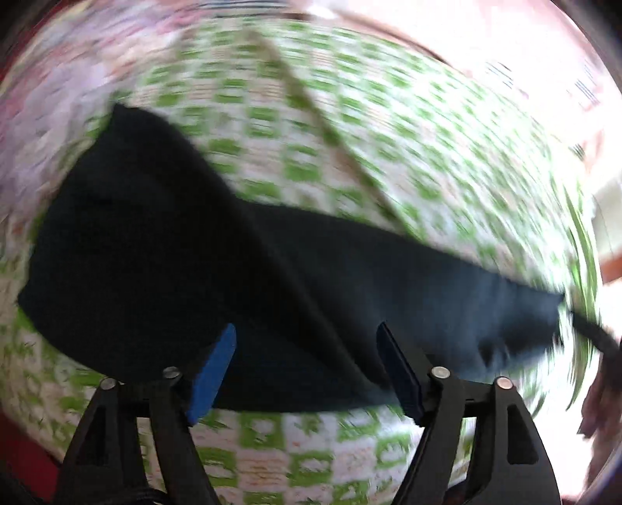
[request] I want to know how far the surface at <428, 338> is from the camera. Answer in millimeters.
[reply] 193
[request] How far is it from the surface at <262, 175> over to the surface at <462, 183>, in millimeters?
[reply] 260
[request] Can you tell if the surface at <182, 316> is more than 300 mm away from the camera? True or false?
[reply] False
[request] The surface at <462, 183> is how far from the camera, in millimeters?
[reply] 264
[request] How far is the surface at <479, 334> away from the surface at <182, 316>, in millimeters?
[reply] 289
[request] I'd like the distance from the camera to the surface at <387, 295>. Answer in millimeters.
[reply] 192
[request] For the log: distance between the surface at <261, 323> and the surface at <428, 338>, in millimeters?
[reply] 150
